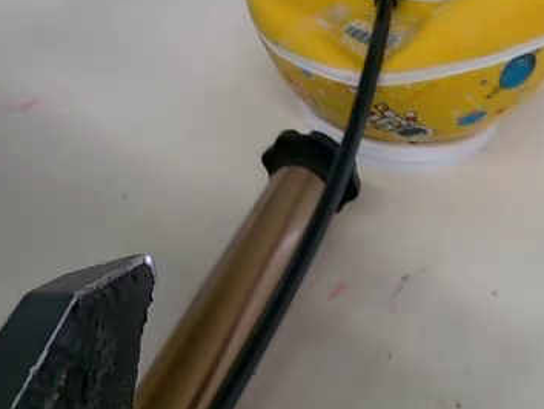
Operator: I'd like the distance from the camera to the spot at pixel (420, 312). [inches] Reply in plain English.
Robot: It's roughly 9.6 inches from the lens.
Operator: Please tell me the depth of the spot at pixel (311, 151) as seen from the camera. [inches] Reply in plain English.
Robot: Estimated at 10.4 inches.
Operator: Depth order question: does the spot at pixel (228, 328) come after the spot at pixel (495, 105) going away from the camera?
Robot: no
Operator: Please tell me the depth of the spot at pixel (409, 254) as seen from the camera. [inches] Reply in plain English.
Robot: Its depth is about 10.5 inches.
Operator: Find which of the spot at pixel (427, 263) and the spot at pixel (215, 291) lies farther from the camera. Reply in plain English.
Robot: The spot at pixel (427, 263), I'd say.
